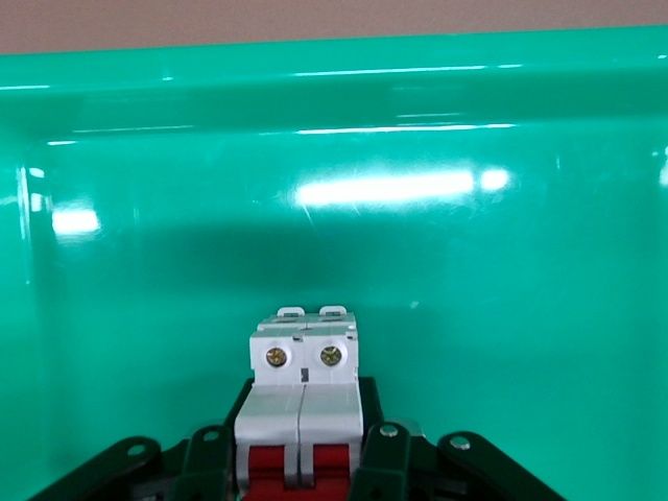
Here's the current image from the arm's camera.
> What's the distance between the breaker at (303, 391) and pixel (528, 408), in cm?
11.0 cm.
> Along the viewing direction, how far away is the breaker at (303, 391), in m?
0.135 m.
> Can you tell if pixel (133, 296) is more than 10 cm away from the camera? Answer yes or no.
Yes.
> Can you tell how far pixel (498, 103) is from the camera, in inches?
6.1 in.
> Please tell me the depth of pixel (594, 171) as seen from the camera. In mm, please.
169 mm.
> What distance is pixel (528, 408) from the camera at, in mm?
180 mm.
